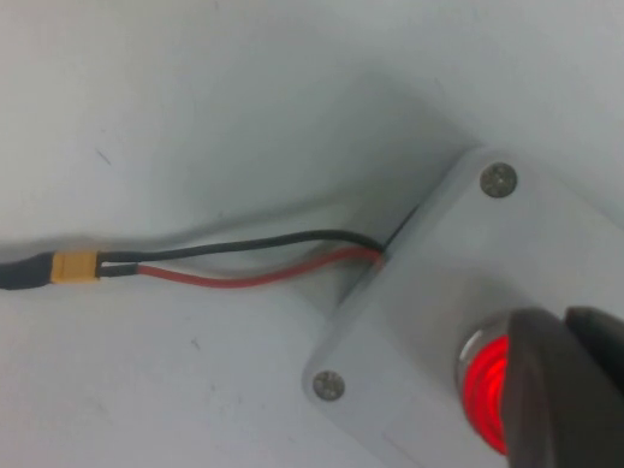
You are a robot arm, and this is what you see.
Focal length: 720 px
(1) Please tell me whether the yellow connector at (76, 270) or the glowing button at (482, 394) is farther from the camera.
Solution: The yellow connector.
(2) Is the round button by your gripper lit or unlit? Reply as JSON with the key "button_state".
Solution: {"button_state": "lit"}
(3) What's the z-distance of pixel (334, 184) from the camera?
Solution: 0.233 m.
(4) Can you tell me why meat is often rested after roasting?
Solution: To help it keep its juices
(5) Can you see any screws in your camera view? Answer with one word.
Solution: Yes
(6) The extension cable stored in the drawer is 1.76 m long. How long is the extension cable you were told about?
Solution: The extension cable is 1.76 m long.
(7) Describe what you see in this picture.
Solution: A pale box with screws in its corners and a glowing red button sits on a white surface, with a black and a red wire running from its side to a yellow connector, while dark gripper fingers reach in at the lower right.
